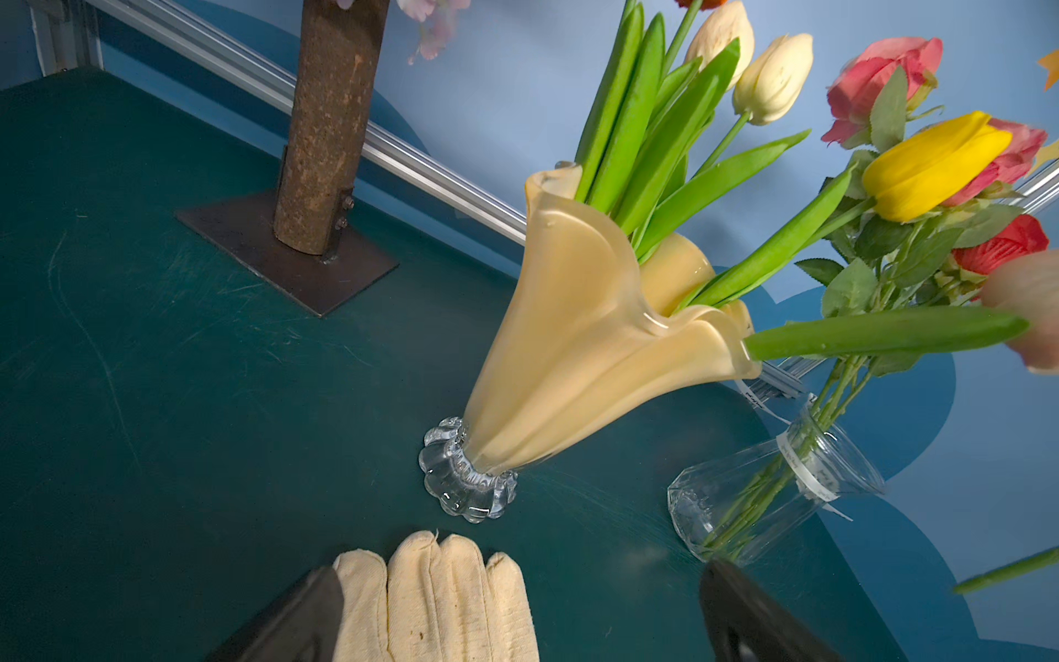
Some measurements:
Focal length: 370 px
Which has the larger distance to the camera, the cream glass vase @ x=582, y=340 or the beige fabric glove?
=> the beige fabric glove
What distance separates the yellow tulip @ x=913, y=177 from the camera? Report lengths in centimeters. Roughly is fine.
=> ~17 cm
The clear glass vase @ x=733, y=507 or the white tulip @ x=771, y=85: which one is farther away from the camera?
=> the clear glass vase
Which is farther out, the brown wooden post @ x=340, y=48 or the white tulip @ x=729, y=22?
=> the brown wooden post
